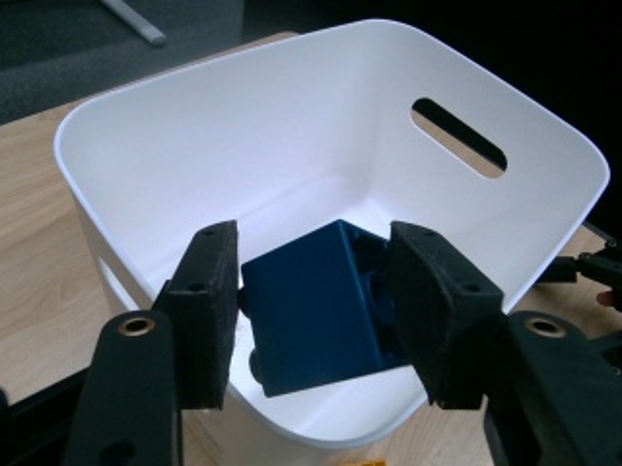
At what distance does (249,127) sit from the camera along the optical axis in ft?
0.913

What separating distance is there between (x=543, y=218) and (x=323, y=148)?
0.551 feet

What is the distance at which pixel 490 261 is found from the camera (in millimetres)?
310

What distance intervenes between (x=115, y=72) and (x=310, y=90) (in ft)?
4.630

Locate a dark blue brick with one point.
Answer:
(317, 307)

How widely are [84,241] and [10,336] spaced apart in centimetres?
8.1

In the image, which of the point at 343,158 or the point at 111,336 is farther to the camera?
the point at 343,158

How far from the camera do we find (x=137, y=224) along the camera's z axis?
0.253 m

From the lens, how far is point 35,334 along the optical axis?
0.251m

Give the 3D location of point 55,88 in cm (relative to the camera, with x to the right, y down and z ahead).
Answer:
(-84.3, -47.9, 131.4)

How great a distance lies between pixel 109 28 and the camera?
5.209 ft

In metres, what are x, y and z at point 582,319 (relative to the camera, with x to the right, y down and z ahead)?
(0.229, 0.074, 0.378)

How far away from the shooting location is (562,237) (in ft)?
0.662

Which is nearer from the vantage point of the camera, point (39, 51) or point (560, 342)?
point (560, 342)

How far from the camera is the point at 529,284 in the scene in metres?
0.174

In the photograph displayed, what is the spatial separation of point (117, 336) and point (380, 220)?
1.080 ft

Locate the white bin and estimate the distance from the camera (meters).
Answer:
[327,125], 0.340 meters

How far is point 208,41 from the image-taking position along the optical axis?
1705 millimetres

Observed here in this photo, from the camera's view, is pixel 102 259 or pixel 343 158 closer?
pixel 102 259
